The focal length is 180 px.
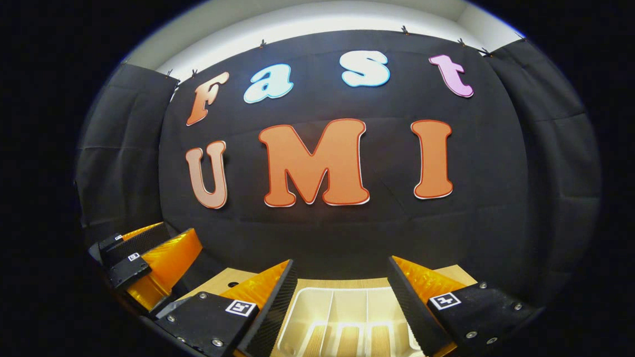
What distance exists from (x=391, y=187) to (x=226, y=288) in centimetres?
81.4

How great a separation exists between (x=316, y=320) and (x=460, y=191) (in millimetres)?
690

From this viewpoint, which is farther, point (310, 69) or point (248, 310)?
point (310, 69)

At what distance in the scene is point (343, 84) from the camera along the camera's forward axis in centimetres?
55.1

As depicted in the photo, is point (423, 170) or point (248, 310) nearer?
point (248, 310)

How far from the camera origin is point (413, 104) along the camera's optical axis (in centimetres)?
50.9

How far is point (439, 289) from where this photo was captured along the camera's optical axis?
0.227 feet

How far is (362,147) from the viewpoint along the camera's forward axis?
55.7 cm

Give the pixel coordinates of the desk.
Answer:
(243,277)

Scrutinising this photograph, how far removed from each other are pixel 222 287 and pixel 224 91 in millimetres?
978

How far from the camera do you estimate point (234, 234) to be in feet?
2.29

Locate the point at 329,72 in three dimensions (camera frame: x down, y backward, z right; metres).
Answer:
(-0.447, -0.558, 0.032)

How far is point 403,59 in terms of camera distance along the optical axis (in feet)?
1.63

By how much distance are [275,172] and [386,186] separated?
15.08 inches

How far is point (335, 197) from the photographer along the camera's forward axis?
0.59 m

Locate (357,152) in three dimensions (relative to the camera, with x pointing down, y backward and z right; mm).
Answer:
(-96, -559, 127)

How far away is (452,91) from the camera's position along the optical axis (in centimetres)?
46.9

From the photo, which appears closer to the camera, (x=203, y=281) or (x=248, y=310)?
(x=248, y=310)
